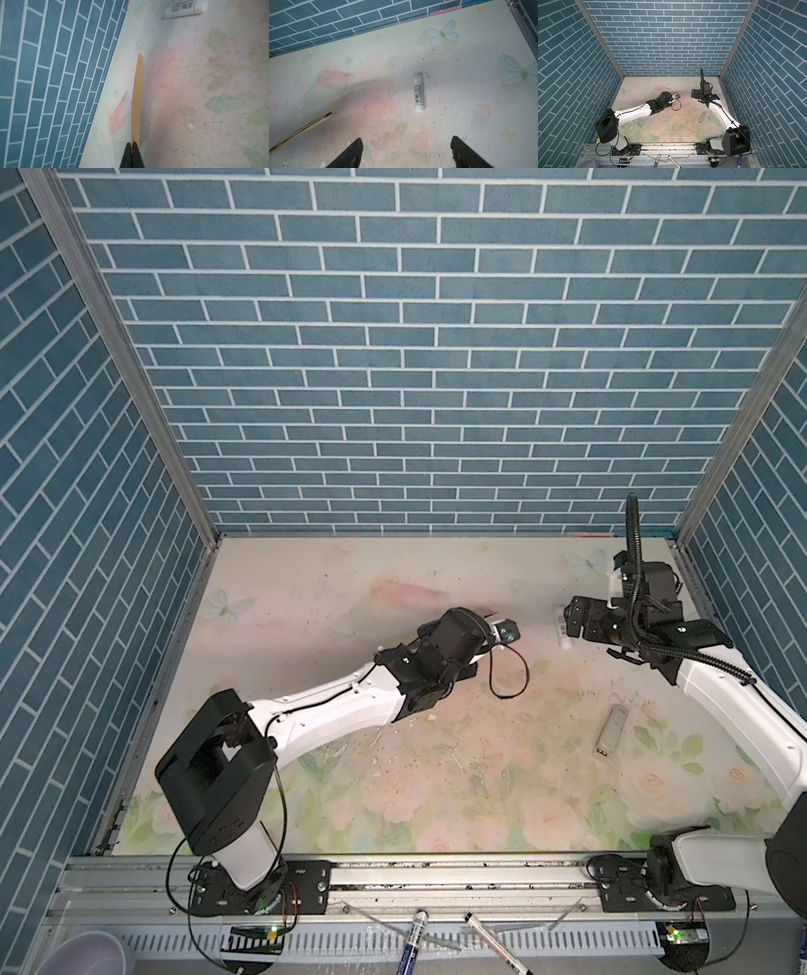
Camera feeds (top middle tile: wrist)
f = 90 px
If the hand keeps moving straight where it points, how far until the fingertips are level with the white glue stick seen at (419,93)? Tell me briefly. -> Roughly 167 millimeters.
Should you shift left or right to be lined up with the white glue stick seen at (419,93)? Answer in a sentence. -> For the white glue stick seen at (419,93), it's right.
